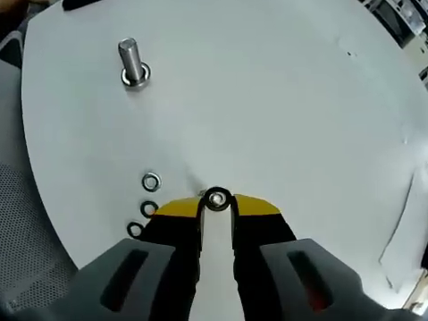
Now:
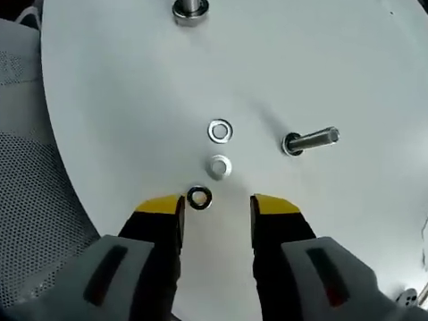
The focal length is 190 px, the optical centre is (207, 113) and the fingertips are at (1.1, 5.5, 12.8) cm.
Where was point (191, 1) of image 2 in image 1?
[134, 72]
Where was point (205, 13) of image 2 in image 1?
[148, 80]
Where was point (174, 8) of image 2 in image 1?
[122, 74]
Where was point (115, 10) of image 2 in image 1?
[80, 66]
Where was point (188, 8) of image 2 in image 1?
[133, 77]
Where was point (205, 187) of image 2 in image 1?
[140, 223]
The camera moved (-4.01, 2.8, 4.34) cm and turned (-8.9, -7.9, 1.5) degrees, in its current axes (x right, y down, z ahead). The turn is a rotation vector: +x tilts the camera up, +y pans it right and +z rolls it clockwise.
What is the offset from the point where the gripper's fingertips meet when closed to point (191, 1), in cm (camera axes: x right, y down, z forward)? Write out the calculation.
In image 1: (134, 72)
Lens distortion: too large to triangulate
Depth by eye ≈ 15.0 cm
Right of the camera ≈ -1.5 cm
Down from the camera ≈ -10.2 cm
From the fingertips = (right, down, depth) - fingertips = (-1.5, -10.2, 15.0) - (1.1, 5.5, 12.8) = (-2.6, -15.7, 2.2) cm
Would closing now pinch that exact spot? no
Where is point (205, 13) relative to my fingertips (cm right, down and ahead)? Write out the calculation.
In image 1: (148, 80)
Lens distortion: too large to triangulate
Depth by eye ≈ 16.4 cm
Right of the camera ≈ -0.3 cm
Down from the camera ≈ -9.6 cm
From the fingertips = (right, down, depth) - fingertips = (-0.3, -9.6, 16.4) - (1.1, 5.5, 12.8) = (-1.4, -15.1, 3.6) cm
Would closing now pinch that exact spot? no
